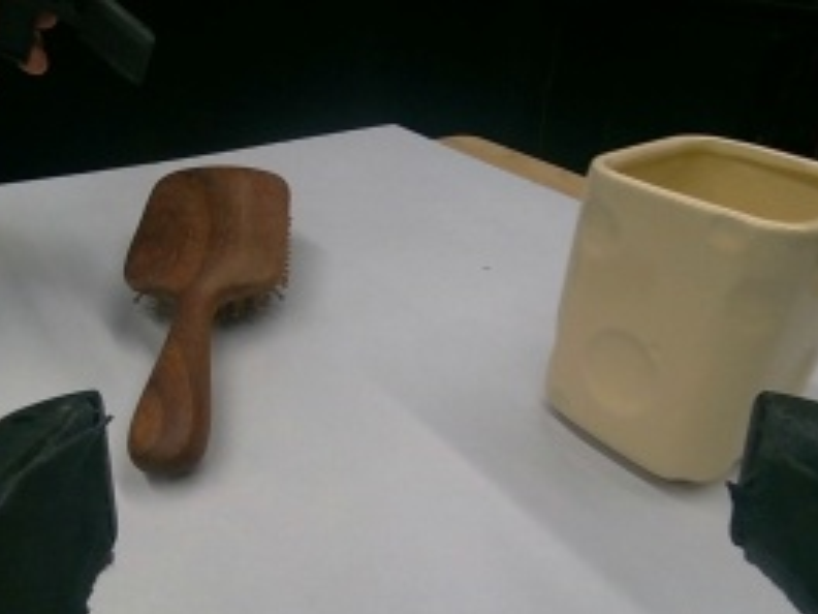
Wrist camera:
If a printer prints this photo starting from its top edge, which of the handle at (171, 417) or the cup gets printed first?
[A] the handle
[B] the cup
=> [B]
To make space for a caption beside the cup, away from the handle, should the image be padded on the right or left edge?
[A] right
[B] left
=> [A]
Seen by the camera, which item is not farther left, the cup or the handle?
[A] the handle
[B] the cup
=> [B]
